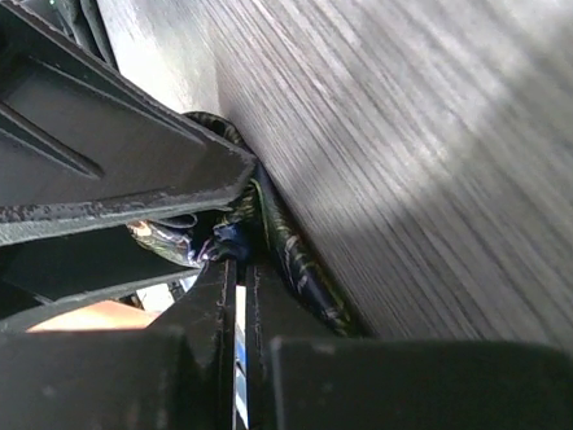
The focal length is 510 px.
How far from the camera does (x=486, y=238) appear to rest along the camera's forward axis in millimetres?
59

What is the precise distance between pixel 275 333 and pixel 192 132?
0.061 meters

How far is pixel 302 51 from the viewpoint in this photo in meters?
0.080

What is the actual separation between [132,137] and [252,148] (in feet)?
0.099

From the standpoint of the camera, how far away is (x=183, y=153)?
12.4 centimetres

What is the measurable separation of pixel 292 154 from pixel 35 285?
100 millimetres

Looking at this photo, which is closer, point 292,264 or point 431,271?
point 431,271

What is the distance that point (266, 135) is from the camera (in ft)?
0.374

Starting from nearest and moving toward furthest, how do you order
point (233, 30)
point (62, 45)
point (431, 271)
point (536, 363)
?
point (536, 363), point (431, 271), point (233, 30), point (62, 45)

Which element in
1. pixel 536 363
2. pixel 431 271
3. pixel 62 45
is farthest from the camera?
pixel 62 45

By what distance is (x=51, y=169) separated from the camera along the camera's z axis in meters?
0.118

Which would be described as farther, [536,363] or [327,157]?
[327,157]

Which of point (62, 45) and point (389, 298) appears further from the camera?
point (62, 45)

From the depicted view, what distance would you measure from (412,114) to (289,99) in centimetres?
3.6

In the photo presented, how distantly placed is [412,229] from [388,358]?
0.040 meters

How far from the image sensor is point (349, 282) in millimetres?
107

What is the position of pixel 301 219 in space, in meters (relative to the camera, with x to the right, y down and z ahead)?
(0.003, 0.001, 0.118)

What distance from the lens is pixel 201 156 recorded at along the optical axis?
12.4 cm

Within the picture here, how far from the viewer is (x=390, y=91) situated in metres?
0.063

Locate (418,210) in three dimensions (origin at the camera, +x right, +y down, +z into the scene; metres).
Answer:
(0.018, -0.001, 0.070)

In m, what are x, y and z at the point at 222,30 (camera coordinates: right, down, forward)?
(-0.014, -0.041, 0.110)

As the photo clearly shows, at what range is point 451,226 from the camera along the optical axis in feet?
0.210

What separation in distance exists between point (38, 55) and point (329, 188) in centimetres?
9.2
